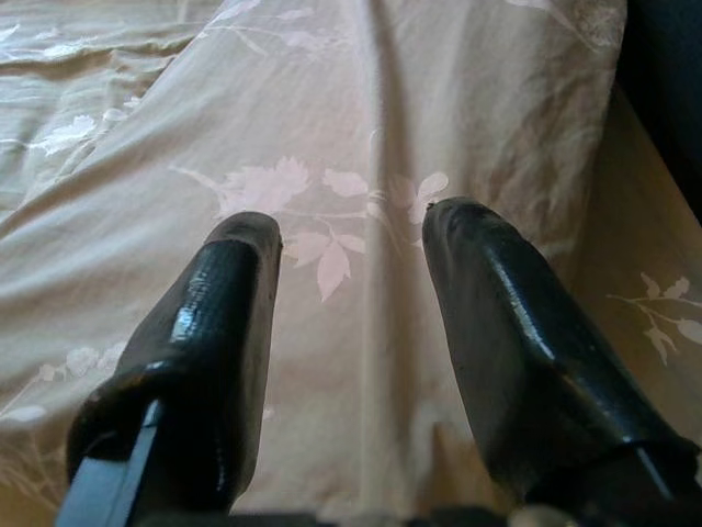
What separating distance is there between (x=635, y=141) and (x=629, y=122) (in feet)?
0.075

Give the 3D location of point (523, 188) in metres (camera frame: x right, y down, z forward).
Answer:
(0.093, -0.038, 0.236)

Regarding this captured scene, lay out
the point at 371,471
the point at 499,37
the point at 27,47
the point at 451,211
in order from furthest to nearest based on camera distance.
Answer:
the point at 27,47 → the point at 499,37 → the point at 371,471 → the point at 451,211

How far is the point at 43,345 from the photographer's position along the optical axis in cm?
21.3

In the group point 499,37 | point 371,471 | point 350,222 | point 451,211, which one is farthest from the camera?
point 499,37

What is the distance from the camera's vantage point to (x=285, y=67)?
0.995ft

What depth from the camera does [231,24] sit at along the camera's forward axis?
34.2cm

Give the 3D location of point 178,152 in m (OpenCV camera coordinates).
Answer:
(-0.108, -0.067, 0.275)

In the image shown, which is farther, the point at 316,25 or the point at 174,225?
the point at 316,25

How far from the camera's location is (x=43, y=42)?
1.723ft

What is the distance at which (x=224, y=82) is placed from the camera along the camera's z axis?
307 mm

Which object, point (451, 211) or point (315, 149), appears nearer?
point (451, 211)

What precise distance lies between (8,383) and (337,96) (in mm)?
234

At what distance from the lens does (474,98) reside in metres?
0.262

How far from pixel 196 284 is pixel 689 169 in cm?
46.9

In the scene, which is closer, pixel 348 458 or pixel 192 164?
pixel 348 458

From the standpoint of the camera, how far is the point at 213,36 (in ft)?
1.110

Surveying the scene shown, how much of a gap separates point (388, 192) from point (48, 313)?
18.5cm

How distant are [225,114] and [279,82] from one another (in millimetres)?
42

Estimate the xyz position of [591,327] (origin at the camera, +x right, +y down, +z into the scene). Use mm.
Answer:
(33, 10, 60)

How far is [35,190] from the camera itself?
0.402m

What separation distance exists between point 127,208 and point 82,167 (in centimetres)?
5.6

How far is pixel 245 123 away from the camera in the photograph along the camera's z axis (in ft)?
0.923
